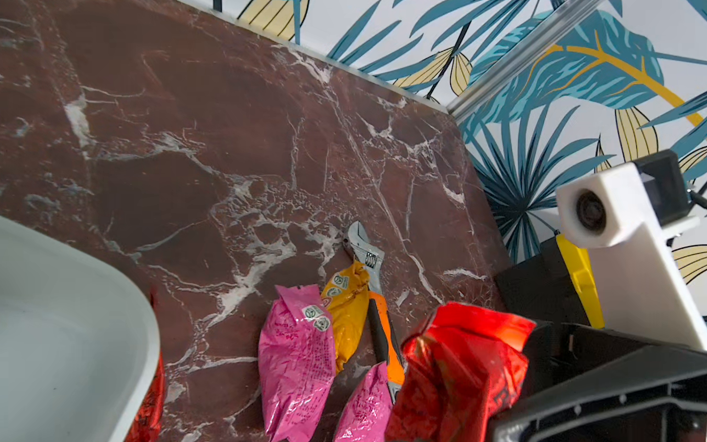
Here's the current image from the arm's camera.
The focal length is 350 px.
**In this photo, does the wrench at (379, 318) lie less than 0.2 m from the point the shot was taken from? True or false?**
false

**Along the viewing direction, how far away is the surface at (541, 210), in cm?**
Depth: 69.3 cm.

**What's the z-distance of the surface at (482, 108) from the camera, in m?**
Looks like 0.799 m.

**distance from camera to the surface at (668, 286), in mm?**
Looks like 130 mm.

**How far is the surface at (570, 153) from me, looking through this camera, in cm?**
Around 65.2 cm.

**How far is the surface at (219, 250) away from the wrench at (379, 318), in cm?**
17.3 cm

